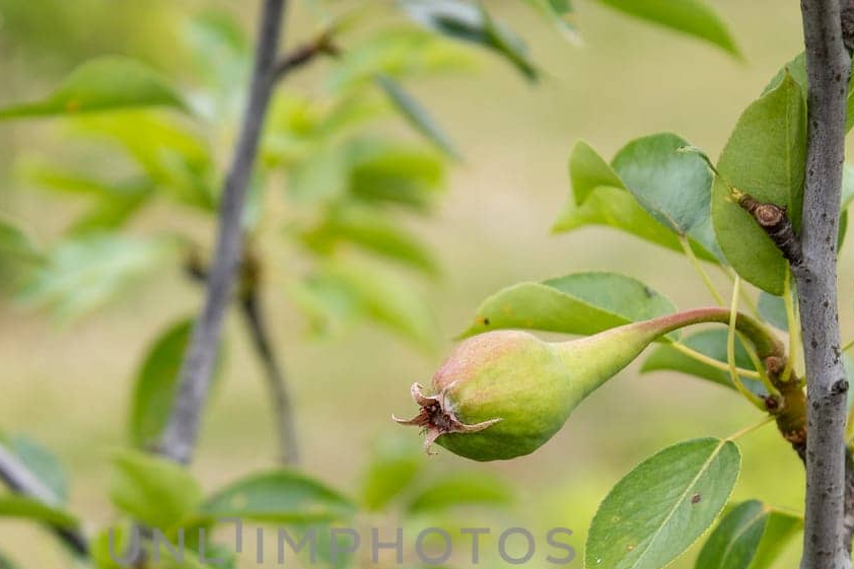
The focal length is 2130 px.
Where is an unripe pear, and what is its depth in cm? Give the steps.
Pixel: (538, 383)
Edges: (395, 419), (759, 325)
Apparent size = sqrt((759 - 395)^2 + (419 - 325)^2) = 376 px
Actual size: about 6.8 cm
Distance from the camera = focal length * actual size / apparent size = 2130 * 6.8 / 376 = 38.5 cm
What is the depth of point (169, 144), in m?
0.76
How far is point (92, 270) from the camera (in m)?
0.78
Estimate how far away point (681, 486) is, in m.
0.41
